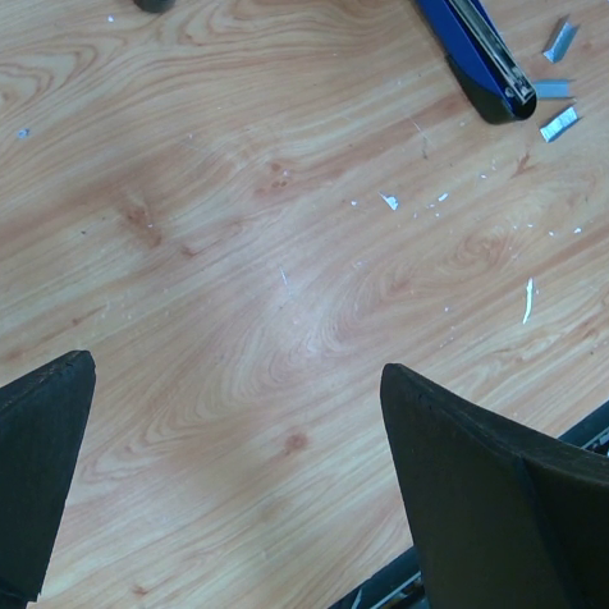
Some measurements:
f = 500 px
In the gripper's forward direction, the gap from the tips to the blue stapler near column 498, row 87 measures 24.7 cm.
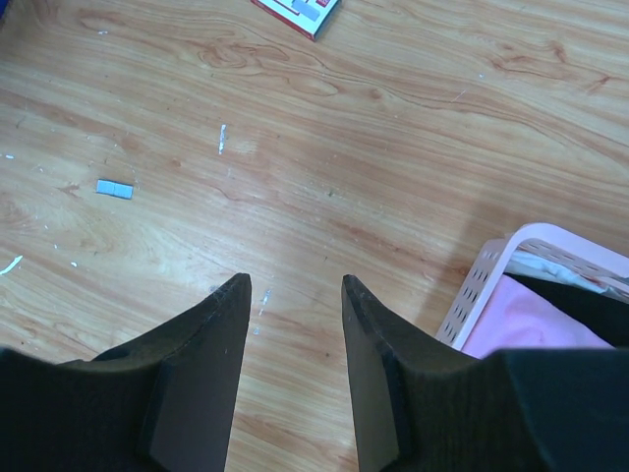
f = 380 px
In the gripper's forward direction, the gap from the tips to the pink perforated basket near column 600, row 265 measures 4.4 cm.
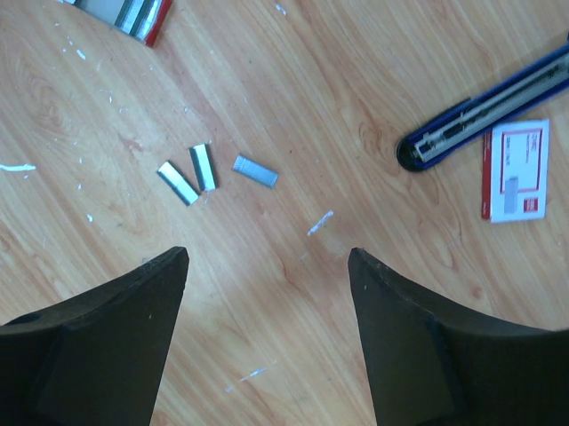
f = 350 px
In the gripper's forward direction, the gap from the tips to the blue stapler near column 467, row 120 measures 10.7 cm.
